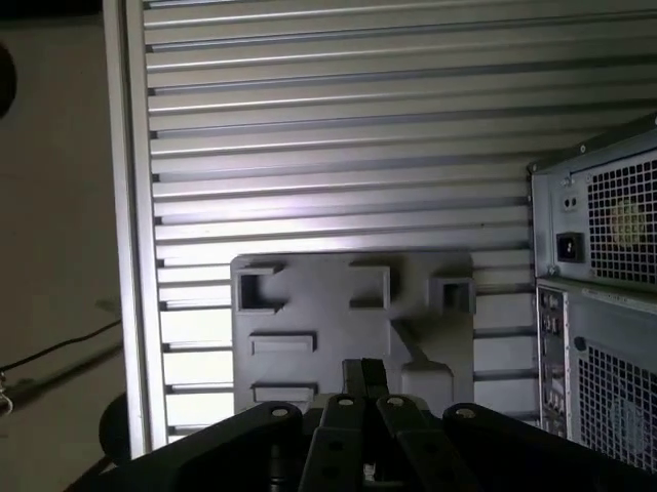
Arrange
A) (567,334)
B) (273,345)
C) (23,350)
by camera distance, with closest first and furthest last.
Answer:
(567,334) → (273,345) → (23,350)

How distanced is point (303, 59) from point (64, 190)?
1.127 meters

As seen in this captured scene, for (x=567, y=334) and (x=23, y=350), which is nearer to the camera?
(x=567, y=334)

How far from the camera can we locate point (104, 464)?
1.067 metres

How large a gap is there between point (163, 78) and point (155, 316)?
0.720 ft

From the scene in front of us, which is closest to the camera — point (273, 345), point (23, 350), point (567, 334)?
point (567, 334)

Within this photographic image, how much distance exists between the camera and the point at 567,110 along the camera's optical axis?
356mm

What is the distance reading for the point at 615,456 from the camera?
0.849 ft

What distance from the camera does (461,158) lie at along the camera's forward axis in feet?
1.184

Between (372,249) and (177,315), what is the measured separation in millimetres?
190

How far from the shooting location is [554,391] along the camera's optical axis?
329 millimetres

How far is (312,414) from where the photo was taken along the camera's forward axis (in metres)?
0.121

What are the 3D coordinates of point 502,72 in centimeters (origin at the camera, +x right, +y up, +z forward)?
(15.4, 15.8, 35.7)

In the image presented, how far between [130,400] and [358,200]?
0.925 ft

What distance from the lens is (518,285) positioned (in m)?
0.363

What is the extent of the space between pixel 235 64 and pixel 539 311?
34.9 cm

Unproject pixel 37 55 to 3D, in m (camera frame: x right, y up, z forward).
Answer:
(-0.861, 0.575, 1.184)

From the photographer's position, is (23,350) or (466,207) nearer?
(466,207)

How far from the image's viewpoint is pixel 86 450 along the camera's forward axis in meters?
1.230

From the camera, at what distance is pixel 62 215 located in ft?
3.925

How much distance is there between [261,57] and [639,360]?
1.197 ft

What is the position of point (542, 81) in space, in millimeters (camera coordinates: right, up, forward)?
(189, 150, 356)

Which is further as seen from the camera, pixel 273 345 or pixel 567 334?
pixel 273 345
